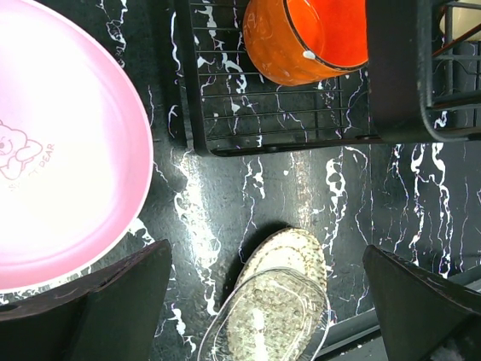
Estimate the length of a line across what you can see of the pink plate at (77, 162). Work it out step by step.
Physical span ≈ 17.3 cm
Edges: (76, 26), (76, 270)
Span in the image = 270 − 26 = 244 px
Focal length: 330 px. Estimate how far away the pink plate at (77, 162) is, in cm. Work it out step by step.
Depth = focal length × physical span / span in the image = 330 × 17.3 / 244 = 23.4 cm
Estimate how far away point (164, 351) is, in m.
0.318
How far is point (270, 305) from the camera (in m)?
0.355
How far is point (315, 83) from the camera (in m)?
0.344
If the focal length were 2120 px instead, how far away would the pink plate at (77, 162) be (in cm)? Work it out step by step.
Depth = focal length × physical span / span in the image = 2120 × 17.3 / 244 = 150.3 cm
